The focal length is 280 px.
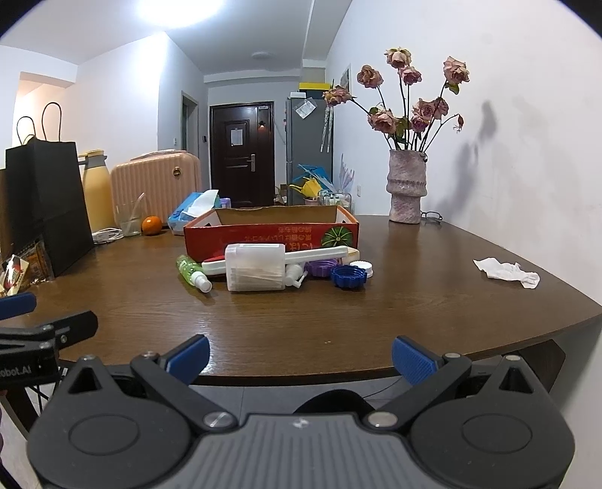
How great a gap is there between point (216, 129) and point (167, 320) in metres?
5.103

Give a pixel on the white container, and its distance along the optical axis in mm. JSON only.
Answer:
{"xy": [256, 267], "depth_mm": 385}

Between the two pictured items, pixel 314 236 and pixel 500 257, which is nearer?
pixel 314 236

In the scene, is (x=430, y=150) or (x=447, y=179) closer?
(x=447, y=179)

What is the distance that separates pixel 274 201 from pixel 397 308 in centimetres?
476.8

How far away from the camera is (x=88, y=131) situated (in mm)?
2293

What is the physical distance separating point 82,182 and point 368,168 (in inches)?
70.65

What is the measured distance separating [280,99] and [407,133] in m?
4.516

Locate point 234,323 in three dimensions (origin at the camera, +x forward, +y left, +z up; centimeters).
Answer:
(32.3, 7.9, -6.1)

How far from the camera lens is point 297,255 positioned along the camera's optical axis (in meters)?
0.418

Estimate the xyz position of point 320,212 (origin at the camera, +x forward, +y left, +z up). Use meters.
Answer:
(0.716, -0.048, 0.154)

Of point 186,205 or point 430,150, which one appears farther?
point 430,150

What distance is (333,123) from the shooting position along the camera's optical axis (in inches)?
118.66

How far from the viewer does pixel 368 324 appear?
319mm

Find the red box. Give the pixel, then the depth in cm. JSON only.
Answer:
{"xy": [271, 235], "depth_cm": 50.4}

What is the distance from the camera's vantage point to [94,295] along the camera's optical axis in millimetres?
379

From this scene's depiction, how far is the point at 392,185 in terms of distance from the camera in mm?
845

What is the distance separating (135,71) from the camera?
215.3cm

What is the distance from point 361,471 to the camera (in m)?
0.041
